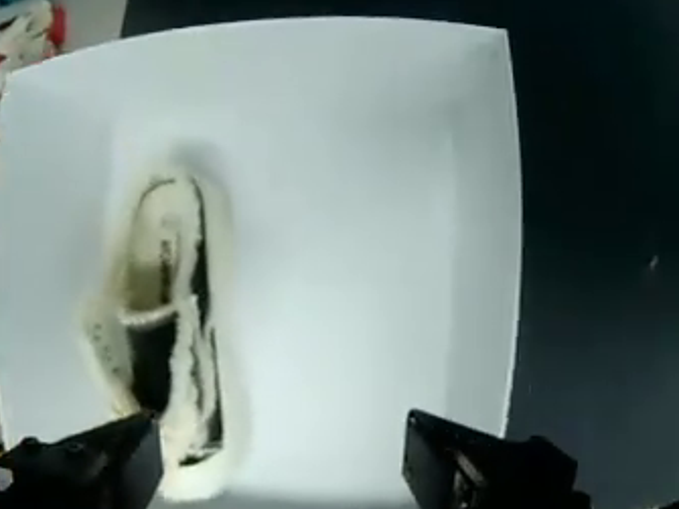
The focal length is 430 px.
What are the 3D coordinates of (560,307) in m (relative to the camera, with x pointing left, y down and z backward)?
(-0.183, 0.041, -0.319)

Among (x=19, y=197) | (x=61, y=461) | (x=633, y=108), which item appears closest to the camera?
(x=61, y=461)

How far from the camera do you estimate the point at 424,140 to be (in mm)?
323

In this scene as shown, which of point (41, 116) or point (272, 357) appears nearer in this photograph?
point (41, 116)

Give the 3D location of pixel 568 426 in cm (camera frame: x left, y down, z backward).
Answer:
(-20.7, 14.7, -31.8)

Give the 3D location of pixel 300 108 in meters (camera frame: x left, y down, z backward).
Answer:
(0.028, -0.113, -0.320)

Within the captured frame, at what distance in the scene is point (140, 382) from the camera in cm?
26.3

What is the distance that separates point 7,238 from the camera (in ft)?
0.68

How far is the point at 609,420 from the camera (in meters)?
0.32

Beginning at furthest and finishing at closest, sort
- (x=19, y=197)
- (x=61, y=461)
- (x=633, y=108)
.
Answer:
(x=633, y=108)
(x=19, y=197)
(x=61, y=461)

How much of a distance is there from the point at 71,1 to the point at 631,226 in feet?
5.81

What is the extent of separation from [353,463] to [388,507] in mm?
56

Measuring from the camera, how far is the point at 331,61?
0.786ft

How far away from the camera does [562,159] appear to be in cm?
31.8

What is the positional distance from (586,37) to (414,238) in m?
0.26

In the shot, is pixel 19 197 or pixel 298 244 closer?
pixel 19 197

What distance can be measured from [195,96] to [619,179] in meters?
0.36

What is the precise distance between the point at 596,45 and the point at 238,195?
35.8 cm

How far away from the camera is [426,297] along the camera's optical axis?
32.4 cm

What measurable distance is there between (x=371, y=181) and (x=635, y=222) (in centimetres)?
24.1

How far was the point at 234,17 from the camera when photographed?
331 millimetres

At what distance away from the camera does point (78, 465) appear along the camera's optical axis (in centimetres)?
6.7
